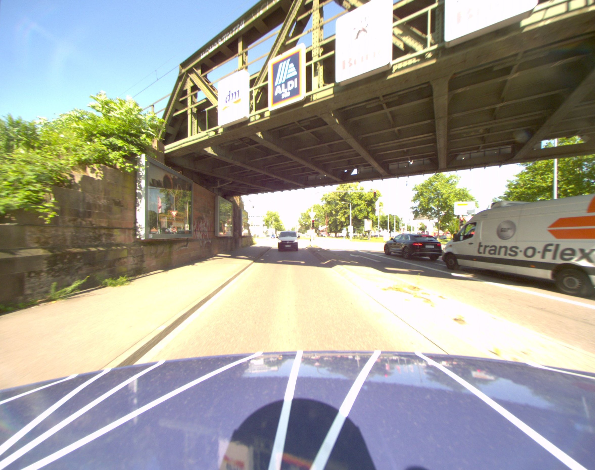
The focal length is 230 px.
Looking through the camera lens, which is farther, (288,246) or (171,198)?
(288,246)

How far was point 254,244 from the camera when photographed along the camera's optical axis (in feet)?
103

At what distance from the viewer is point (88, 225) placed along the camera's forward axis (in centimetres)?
588

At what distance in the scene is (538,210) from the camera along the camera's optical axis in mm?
6761

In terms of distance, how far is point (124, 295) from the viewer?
5.77 metres

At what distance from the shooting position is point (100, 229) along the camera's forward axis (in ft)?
20.6

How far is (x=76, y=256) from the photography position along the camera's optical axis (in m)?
5.48

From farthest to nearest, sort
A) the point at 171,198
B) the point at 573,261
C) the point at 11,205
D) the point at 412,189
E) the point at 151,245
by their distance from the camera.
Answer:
the point at 412,189 → the point at 171,198 → the point at 151,245 → the point at 573,261 → the point at 11,205

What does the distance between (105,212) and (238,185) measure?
42.4ft

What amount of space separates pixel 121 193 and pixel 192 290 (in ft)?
12.4

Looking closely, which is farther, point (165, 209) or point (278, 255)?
point (278, 255)

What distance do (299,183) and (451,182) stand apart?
38.8 m

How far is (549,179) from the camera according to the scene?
21355 millimetres

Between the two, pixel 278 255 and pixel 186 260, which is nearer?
pixel 186 260

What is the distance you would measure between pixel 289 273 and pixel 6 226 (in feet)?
25.1

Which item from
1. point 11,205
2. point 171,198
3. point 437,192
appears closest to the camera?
point 11,205

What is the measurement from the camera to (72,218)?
544 cm

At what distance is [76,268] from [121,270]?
152 cm

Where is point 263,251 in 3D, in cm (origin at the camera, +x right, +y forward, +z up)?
(-304, 2036, -149)

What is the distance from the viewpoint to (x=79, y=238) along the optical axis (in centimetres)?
565

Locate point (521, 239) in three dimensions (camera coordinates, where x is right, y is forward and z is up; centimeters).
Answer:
(701, 710, -13)

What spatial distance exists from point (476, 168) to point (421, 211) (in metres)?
39.0

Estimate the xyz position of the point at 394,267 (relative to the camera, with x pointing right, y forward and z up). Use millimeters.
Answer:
(4727, 11119, -1601)
